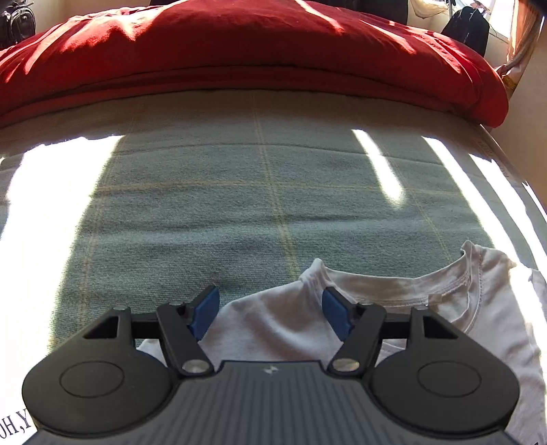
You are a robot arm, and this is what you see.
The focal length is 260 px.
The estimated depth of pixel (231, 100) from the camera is 32 centimeters.
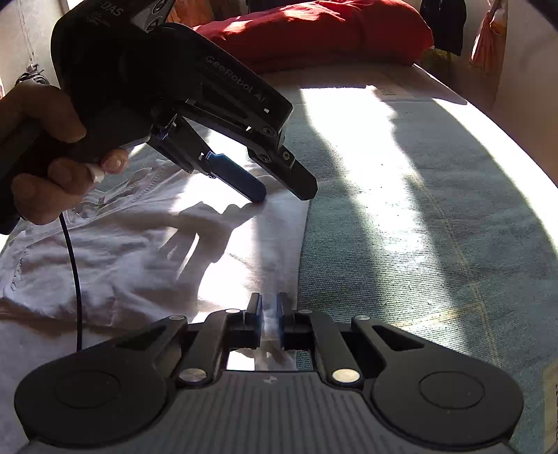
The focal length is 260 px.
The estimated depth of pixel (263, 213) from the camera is 21 centimeters.
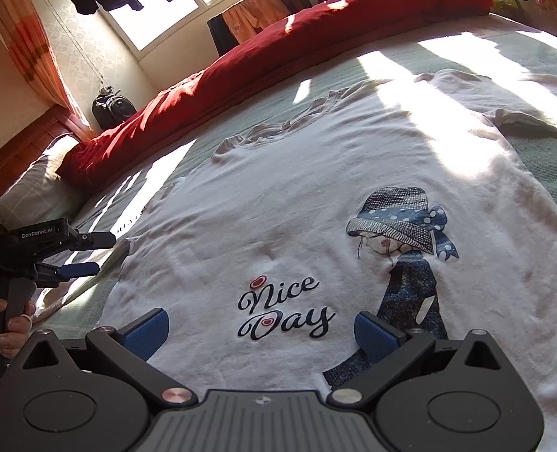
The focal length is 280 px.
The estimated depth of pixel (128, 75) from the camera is 205 centimeters.
